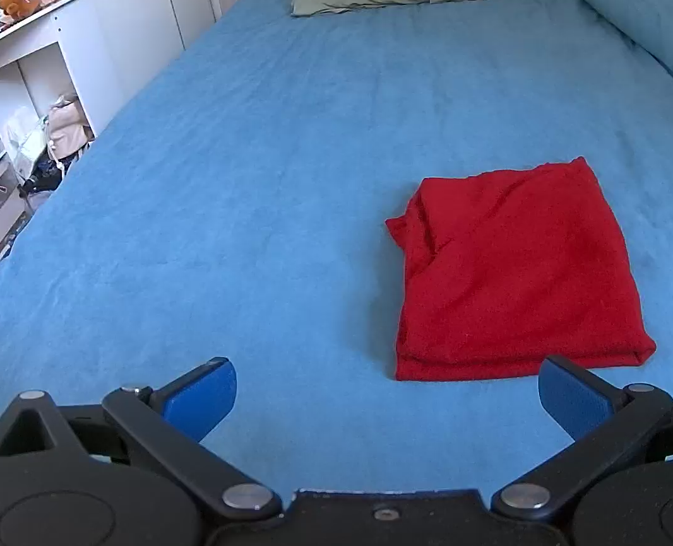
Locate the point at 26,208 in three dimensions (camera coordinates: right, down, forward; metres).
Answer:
(-0.891, -0.172, 1.126)

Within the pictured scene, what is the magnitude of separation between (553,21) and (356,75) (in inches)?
21.74

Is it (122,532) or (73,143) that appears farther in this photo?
(73,143)

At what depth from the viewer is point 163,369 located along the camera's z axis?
1.378ft

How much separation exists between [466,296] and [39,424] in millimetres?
359

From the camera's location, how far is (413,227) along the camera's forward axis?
459 mm

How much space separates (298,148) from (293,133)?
50 mm

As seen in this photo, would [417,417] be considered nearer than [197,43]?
Yes

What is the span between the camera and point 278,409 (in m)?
0.370

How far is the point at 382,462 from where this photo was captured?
0.322 metres

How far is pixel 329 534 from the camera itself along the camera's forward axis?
0.057 metres

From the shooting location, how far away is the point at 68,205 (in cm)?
65.4

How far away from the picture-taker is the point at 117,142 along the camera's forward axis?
77.9 cm

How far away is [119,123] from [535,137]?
2.502ft

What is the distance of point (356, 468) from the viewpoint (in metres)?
0.322

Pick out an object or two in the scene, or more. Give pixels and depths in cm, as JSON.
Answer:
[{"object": "blue bed", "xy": [240, 169], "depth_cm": 65.5}, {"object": "red garment", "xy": [512, 270], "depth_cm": 41.1}]

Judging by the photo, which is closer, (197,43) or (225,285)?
(225,285)

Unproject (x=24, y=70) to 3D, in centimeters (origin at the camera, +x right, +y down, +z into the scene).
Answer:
(-97.2, -59.4, 110.9)
